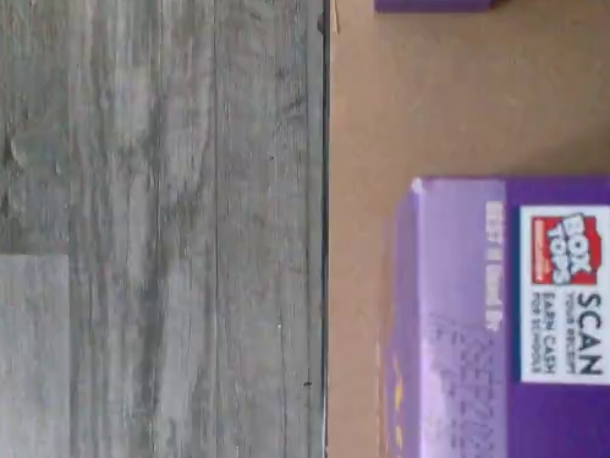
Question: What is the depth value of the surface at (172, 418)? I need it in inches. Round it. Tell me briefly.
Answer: From where the picture was taken, the surface at (172, 418) is about 15 in away.

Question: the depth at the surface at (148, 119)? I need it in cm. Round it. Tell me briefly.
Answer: Along the camera's viewing axis, the surface at (148, 119) is 39 cm out.

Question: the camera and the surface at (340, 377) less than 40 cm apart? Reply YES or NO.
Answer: YES.

